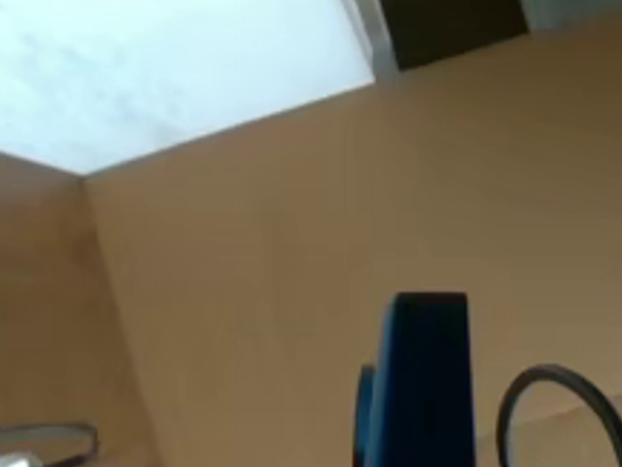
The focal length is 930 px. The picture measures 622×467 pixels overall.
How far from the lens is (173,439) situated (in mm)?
1067

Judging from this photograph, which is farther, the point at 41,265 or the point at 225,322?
the point at 225,322

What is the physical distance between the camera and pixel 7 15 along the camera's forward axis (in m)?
0.599

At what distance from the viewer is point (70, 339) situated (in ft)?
3.096

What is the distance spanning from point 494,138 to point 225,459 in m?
0.465

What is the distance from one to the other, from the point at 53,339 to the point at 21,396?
10.2 centimetres

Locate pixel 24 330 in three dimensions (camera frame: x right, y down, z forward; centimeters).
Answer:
(-25.0, 8.7, 85.7)

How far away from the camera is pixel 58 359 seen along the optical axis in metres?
0.910

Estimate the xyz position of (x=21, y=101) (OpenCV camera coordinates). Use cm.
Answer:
(-23.1, -10.6, 79.1)

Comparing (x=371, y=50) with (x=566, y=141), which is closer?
(x=371, y=50)

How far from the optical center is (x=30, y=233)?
931 millimetres

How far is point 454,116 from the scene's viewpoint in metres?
1.002

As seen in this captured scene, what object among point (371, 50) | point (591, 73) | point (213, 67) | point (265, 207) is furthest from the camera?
point (265, 207)

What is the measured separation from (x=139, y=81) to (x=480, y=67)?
1.237 feet

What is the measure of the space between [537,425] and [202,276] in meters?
0.404

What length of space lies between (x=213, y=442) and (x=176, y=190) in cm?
28.6

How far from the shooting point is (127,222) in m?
1.081

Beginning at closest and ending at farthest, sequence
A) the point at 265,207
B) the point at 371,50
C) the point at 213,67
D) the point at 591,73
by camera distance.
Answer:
the point at 213,67 < the point at 371,50 < the point at 591,73 < the point at 265,207

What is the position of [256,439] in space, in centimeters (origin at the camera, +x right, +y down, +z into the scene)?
(-5.8, 23.1, 104.6)

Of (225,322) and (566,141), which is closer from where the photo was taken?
(566,141)

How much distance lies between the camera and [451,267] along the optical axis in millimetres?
998

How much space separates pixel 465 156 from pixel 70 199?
43.0cm

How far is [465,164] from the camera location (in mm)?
997
